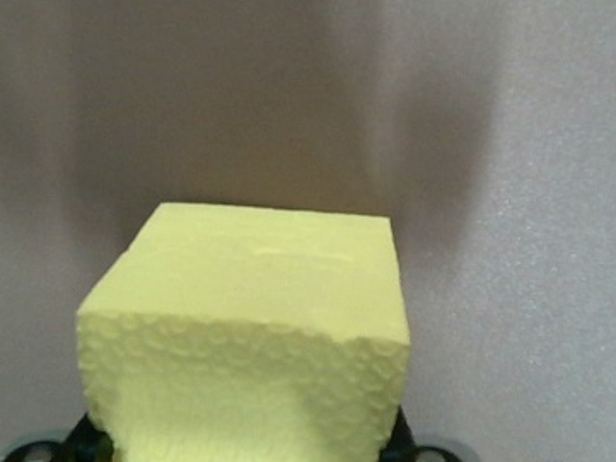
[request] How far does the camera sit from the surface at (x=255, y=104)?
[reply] 162 mm.
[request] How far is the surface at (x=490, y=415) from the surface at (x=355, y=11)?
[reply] 115 mm.
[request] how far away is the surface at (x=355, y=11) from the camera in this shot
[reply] 151 mm.
